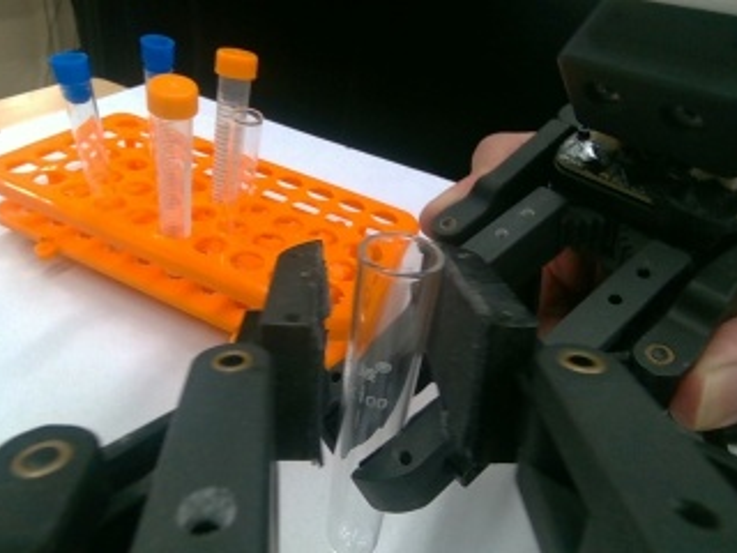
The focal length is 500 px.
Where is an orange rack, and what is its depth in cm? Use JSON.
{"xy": [203, 270], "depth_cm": 25.0}
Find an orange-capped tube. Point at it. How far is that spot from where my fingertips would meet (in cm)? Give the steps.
Where the fingertips would meet: at (368, 285), depth ≈ 11.2 cm
Orange-capped tube: at (173, 91), depth ≈ 20.7 cm
Ahead = object depth - fingertip depth = 20.7 - 11.2 = 9.5 cm
Right of the fingertips ≈ -7.2 cm
Down from the fingertips ≈ -7.9 cm
Distance = √(ahead² + right² + down²) = √(9.5² + (-7.2)² + (-7.9)²) = 14.3 cm
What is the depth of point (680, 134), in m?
0.106
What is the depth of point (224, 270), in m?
0.249
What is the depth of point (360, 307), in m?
0.089
